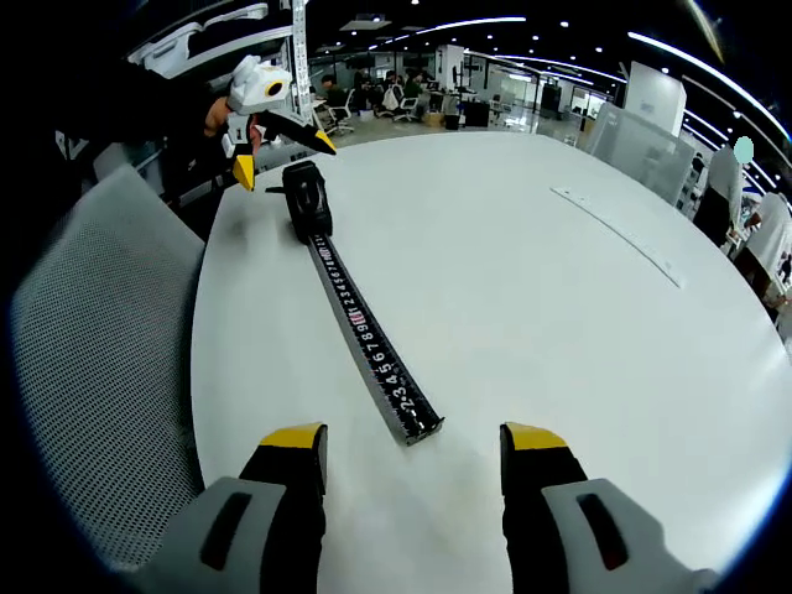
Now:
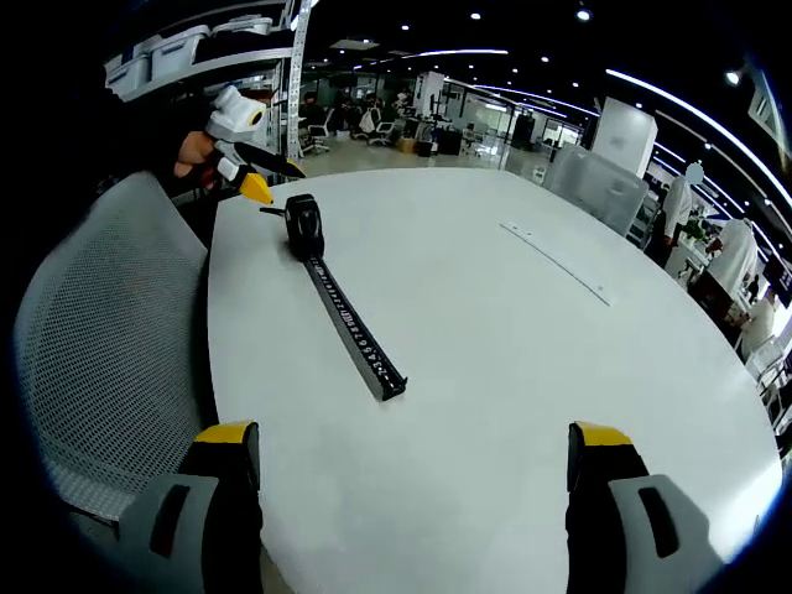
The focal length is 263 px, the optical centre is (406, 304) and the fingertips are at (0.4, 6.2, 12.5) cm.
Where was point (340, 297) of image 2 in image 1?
[350, 289]
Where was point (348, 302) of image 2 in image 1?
[359, 296]
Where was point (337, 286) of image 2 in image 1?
[346, 274]
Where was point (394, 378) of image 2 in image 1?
[425, 414]
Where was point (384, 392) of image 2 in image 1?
[409, 435]
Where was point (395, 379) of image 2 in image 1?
[426, 416]
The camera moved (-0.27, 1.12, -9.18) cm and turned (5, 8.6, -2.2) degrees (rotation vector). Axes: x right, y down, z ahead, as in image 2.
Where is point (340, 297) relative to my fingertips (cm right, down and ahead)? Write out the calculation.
Match in image 1: (350, 289)
Lens distortion: small
Corrected for the turn = (350, 289) rotated by (-5, -8.6, 2.2) degrees = (307, 309)
Shift in x = 307 - 340 = -33 px
Pixels from centre = 307 - 406 = -99 px
Depth = (focal length * move right - pixels from centre * move ahead) / shift = (263 * (-0.27) - (-99) * (-9.18)) / (-33) = (-71.01 - 908.82) / (-33) = -979.83 / (-33) = 29.7 cm
Right of the camera ≈ -7.6 cm
Down from the camera ≈ -0.7 cm
Offset = (right, down, depth) - fingertips = (-7.6, -0.7, 29.7) - (0.4, 6.2, 12.5) = (-8.0, -6.9, 17.2) cm
Between the fingers? no
